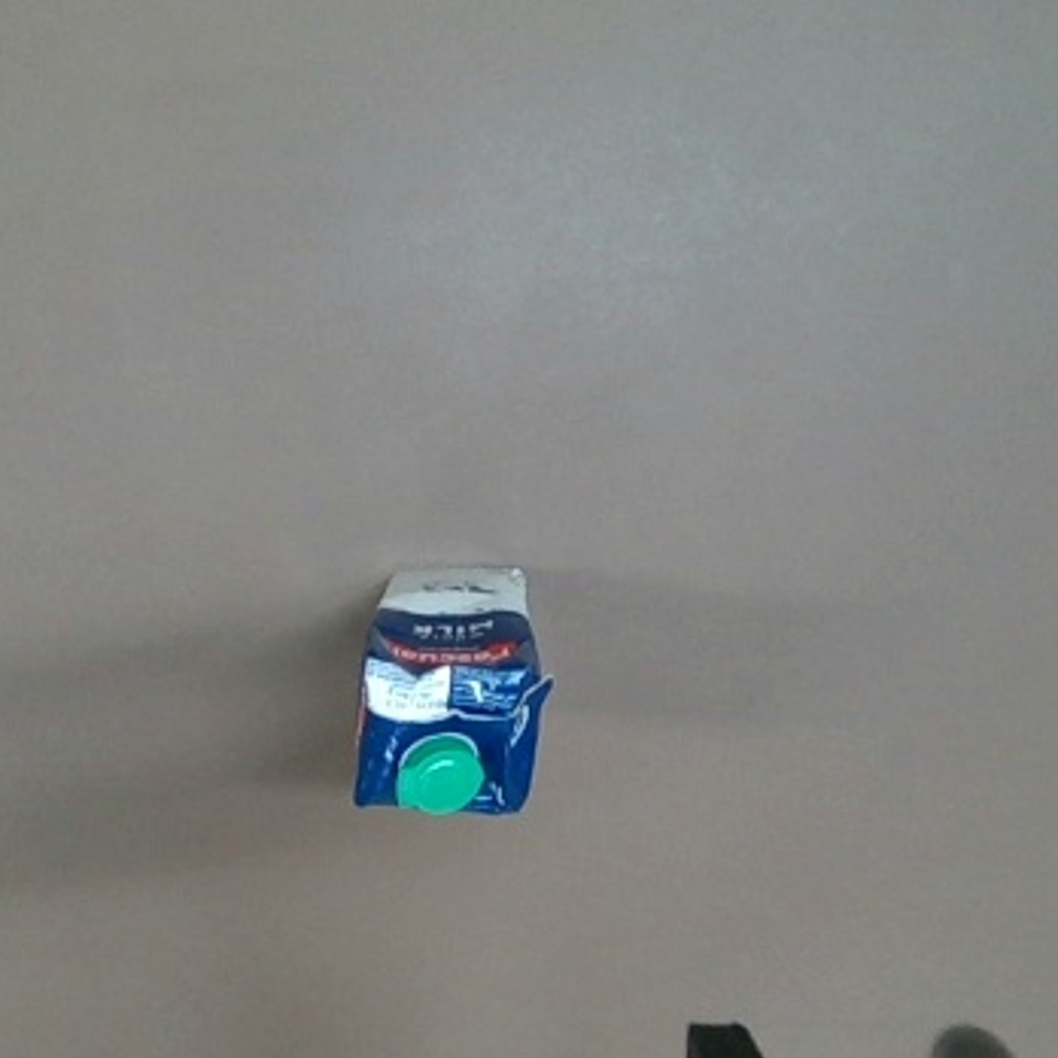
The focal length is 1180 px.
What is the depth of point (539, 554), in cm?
64.6
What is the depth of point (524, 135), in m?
0.604
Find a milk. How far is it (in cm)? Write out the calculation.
Location: (454, 691)
Edge pixels: (359, 684), (548, 694)
Span in pixels = √((548 − 359)² + (694 − 684)²) = 189 px
Actual span ≈ 7.5 cm
Depth = focal length × actual span / span in pixels = 1180 × 7.5 / 189 = 46.8 cm
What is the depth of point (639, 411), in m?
0.630
